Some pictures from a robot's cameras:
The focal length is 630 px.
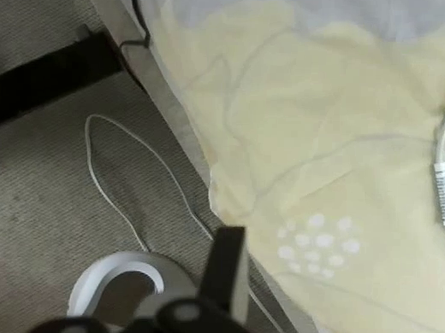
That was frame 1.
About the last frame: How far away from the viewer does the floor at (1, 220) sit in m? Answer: 1.26
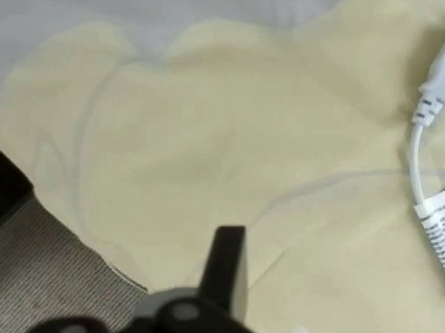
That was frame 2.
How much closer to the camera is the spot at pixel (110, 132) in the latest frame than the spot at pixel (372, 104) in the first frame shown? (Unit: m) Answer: 0.18
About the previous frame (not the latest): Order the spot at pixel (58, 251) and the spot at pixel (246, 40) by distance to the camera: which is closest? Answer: spot at pixel (246, 40)
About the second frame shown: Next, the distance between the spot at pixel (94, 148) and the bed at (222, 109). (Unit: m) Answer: 0.07
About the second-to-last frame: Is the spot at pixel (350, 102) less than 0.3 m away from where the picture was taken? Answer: No
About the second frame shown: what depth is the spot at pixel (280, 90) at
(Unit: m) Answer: 0.31
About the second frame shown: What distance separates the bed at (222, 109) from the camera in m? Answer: 0.32
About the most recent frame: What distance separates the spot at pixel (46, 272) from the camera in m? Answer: 1.11
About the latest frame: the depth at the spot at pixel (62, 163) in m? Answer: 0.34
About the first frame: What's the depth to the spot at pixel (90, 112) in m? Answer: 1.24
